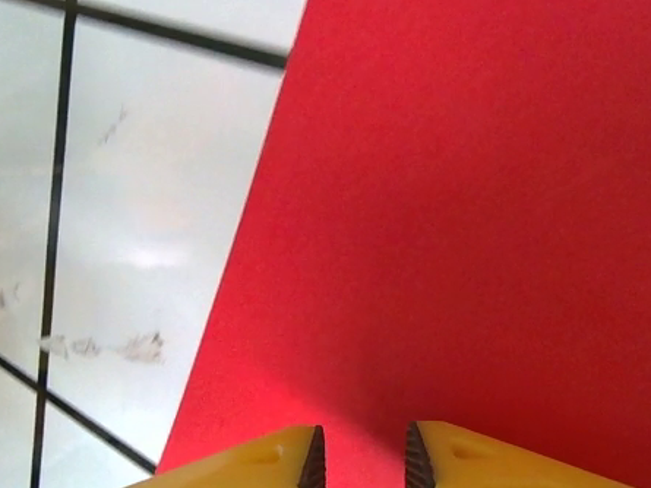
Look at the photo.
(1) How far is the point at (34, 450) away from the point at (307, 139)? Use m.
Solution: 0.129 meters
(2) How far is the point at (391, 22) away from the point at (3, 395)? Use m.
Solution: 0.154 meters
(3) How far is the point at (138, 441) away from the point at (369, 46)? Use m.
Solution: 0.109 meters
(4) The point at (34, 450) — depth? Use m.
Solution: 0.169 meters
